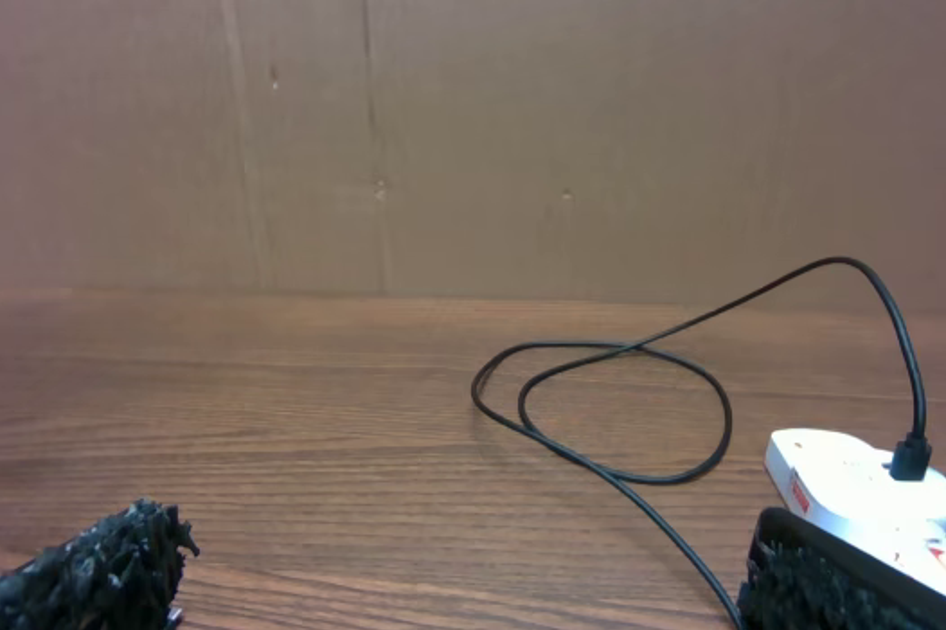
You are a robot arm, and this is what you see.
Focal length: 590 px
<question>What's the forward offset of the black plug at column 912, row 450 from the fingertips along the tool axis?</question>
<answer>Around 15.7 centimetres forward.</answer>
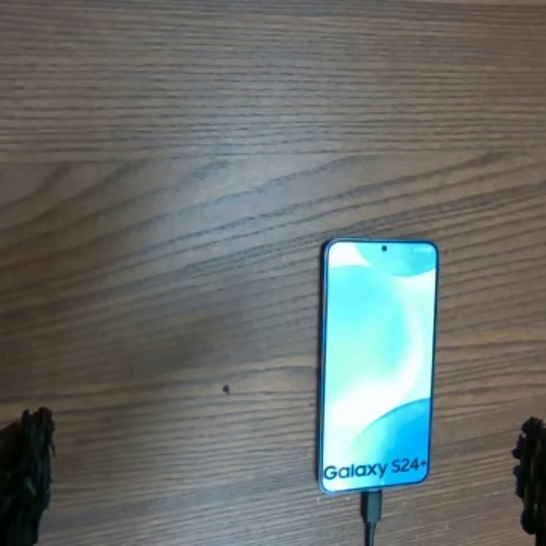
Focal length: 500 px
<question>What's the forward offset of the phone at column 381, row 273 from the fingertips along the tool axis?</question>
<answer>Around 20.1 centimetres forward.</answer>
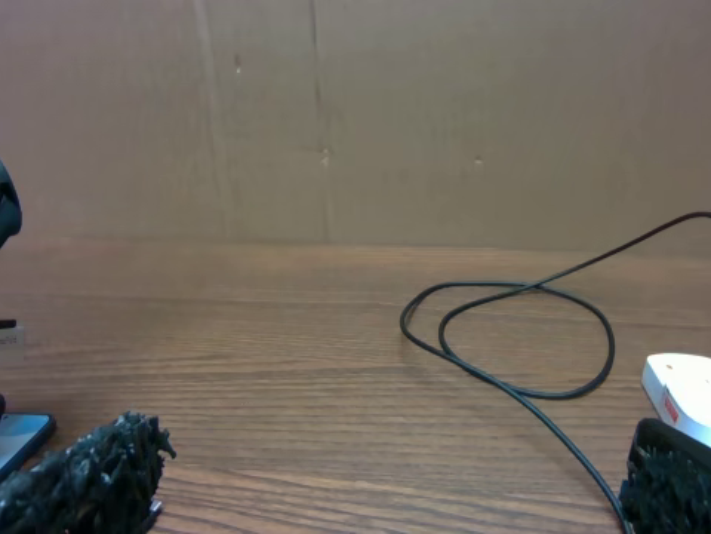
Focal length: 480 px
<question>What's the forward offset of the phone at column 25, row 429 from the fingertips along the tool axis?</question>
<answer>Around 18.4 centimetres forward.</answer>
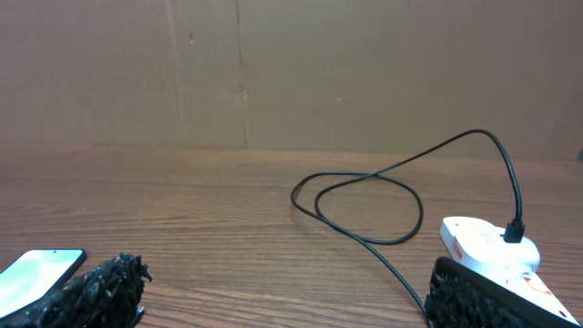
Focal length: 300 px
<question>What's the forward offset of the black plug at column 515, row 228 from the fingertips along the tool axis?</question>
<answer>Around 15.6 centimetres forward.</answer>
